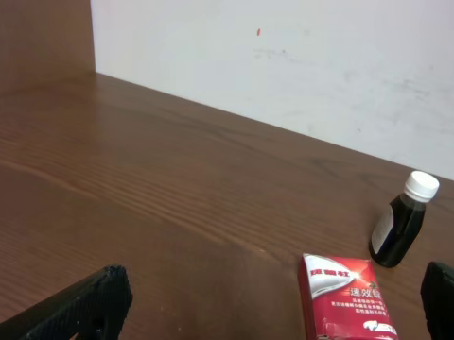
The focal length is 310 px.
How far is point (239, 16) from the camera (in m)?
0.55
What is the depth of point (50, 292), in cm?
24.9
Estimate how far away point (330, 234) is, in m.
0.38
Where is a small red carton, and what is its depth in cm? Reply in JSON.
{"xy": [343, 303], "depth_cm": 25.3}
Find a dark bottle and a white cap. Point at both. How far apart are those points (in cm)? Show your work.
Dark bottle: at (400, 223), depth ≈ 32.8 cm
White cap: at (421, 183), depth ≈ 30.8 cm
Difference across the image ≈ 4.5 cm
Depth difference = 32.8 − 30.8 = 2.0 cm
Total distance = √(difference across the image² + depth difference²) = √(4.5² + 2.0²) = 4.9 cm
